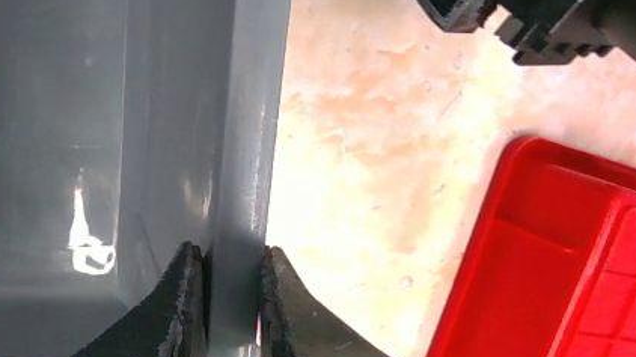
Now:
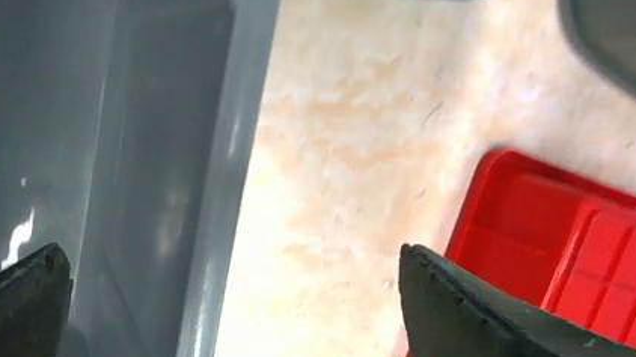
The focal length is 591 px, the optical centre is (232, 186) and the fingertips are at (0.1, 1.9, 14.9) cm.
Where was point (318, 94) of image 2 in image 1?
[329, 89]
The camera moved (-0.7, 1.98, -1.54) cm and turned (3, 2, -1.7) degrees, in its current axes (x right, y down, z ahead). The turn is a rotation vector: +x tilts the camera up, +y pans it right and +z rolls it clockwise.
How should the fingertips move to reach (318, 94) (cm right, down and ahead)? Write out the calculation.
Match in image 1: (329, 89)
Lens distortion: small
With the camera's turn undone = (329, 89) rotated by (-3, -2, 1.7) degrees = (310, 124)
Disparity in y = 124 − 94 = 30 px
Pixels from centre = 124 − 186 = -62 px
Depth = (focal length × move down − pixels from centre × move ahead) ÷ disparity = (591 × 1.98 − (-62) × (-1.54)) ÷ 30 = (1170.18 − 95.48) ÷ 30 = 1074.7 ÷ 30 = 35.8 cm
Right of the camera = (x − centre x) × depth ÷ focal length = (318 − 232) × 35.8 ÷ 591 = 5.2 cm
Down from the camera = (y − centre y) × depth ÷ focal length = (94 − 186) × 35.8 ÷ 591 = -5.6 cm
Offset = (right, down, depth) − fingertips = (5.2, -5.6, 35.8) − (0.1, 1.9, 14.9) = (5.1, -7.5, 20.9) cm
Between the fingers? no
